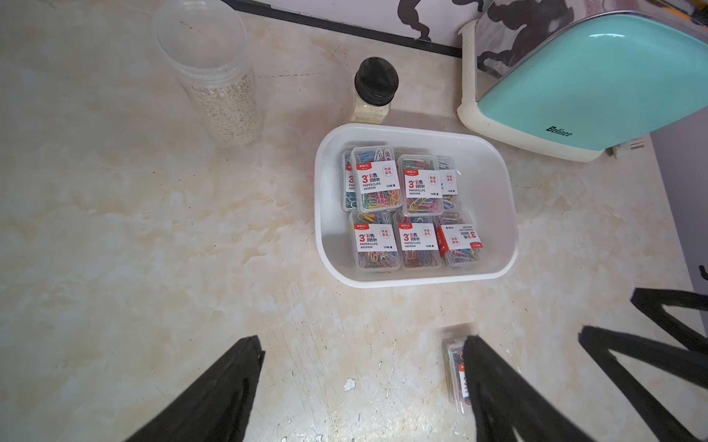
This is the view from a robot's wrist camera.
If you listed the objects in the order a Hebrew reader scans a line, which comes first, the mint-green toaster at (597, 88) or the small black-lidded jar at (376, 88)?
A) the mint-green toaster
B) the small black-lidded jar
A)
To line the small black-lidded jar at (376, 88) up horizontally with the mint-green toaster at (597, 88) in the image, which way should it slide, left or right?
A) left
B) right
B)
